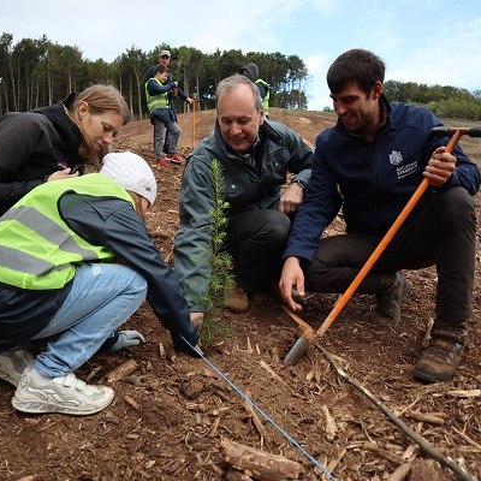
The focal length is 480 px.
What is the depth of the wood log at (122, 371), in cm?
242.3
